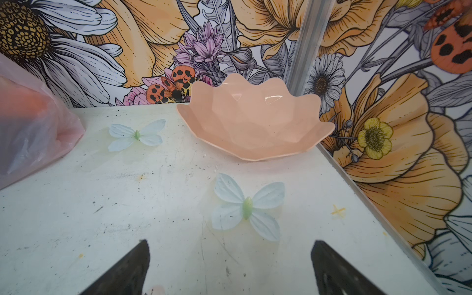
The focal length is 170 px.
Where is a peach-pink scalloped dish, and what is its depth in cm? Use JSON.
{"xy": [261, 123], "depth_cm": 34.7}
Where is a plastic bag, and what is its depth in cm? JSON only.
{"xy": [41, 130], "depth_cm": 24.5}
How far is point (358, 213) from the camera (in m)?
0.224
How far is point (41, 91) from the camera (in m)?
0.256
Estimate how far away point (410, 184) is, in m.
0.239
